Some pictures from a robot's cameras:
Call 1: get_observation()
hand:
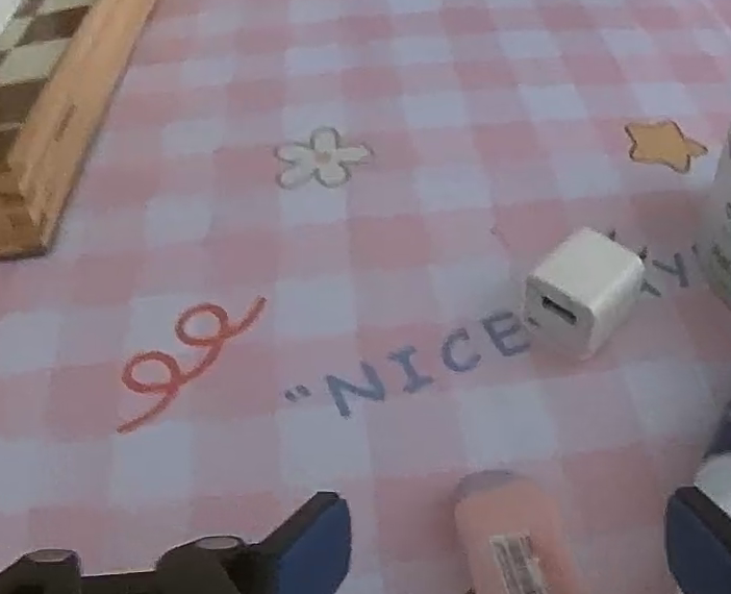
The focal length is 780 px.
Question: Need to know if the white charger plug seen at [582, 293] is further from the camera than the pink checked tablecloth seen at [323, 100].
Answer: no

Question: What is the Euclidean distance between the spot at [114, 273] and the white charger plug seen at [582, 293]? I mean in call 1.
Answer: Around 0.166 metres.

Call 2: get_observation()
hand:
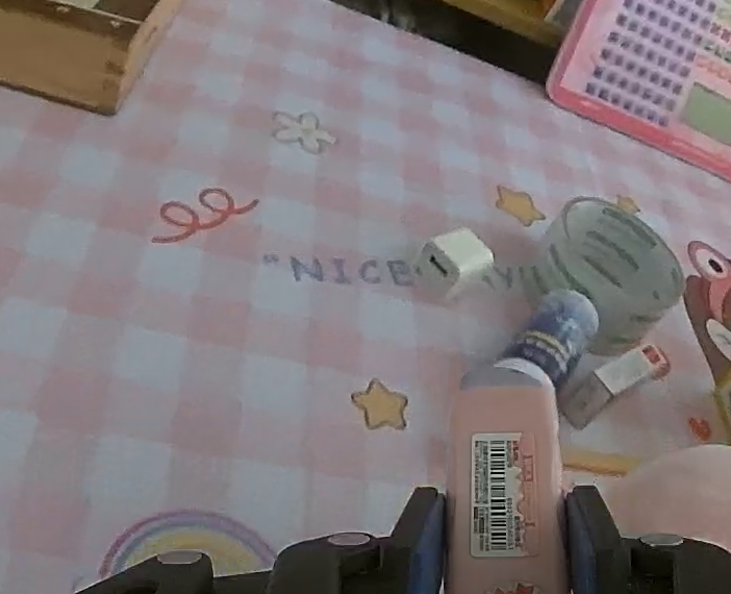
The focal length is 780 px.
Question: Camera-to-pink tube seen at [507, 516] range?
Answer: Looks like 0.125 metres.

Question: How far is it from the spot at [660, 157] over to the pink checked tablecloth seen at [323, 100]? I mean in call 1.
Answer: roughly 0.148 metres

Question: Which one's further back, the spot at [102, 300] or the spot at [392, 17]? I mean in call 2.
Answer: I think the spot at [392, 17].

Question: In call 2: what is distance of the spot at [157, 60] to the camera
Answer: 0.448 metres from the camera.

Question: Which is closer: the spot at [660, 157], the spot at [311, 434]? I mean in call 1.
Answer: Should be the spot at [311, 434].

